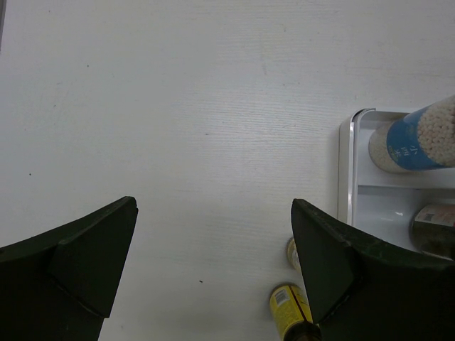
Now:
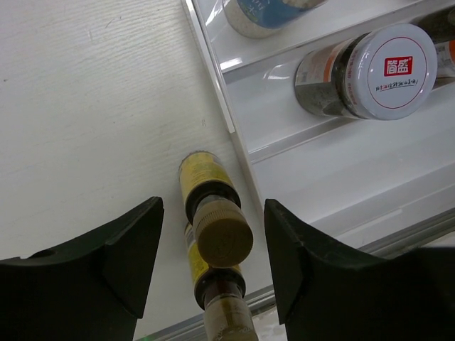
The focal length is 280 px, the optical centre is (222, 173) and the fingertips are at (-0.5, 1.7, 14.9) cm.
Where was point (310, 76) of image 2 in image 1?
[436, 218]
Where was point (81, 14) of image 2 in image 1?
[271, 115]
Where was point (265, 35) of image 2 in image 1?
[396, 171]
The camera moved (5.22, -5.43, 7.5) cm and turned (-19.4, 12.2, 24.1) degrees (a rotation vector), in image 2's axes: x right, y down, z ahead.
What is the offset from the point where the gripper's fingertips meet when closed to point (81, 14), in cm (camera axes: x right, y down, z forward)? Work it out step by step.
In image 1: (271, 115)
Lens distortion: small
Corrected for the turn = (271, 115) rotated by (19.4, -12.2, -24.1) degrees = (161, 2)
Disparity in x = 161 − 81 = 80 px
Pixels from centre = 161 − 222 = -61 px
Depth = (focal length × move right − pixels from centre × move ahead) ÷ disparity = (280 × 5.22 − (-61) × 7.5) ÷ 80 = (1461.6 − (-457.5)) ÷ 80 = 1919.1 ÷ 80 = 24.0 cm
Right of the camera ≈ -12.2 cm
Down from the camera ≈ -13.8 cm
Offset = (right, down, depth) − fingertips = (-12.2, -13.8, 24.0) − (-0.5, 1.7, 14.9) = (-11.7, -15.5, 9.1) cm
Between the fingers? no
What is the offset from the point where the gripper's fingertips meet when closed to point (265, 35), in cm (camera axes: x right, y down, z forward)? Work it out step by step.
In image 1: (396, 171)
Lens distortion: small
Corrected for the turn = (396, 171) rotated by (19.4, -12.2, -24.1) degrees = (301, 19)
Disparity in x = 301 − 265 = 36 px
Pixels from centre = 301 − 222 = 79 px
Depth = (focal length × move right − pixels from centre × move ahead) ÷ disparity = (280 × 5.22 − 79 × 7.5) ÷ 36 = (1461.6 − 592.5) ÷ 36 = 869.1 ÷ 36 = 24.1 cm
Right of the camera ≈ 3.8 cm
Down from the camera ≈ -12.0 cm
Offset = (right, down, depth) − fingertips = (3.8, -12.0, 24.1) − (-0.5, 1.7, 14.9) = (4.3, -13.7, 9.2) cm
Between the fingers? no
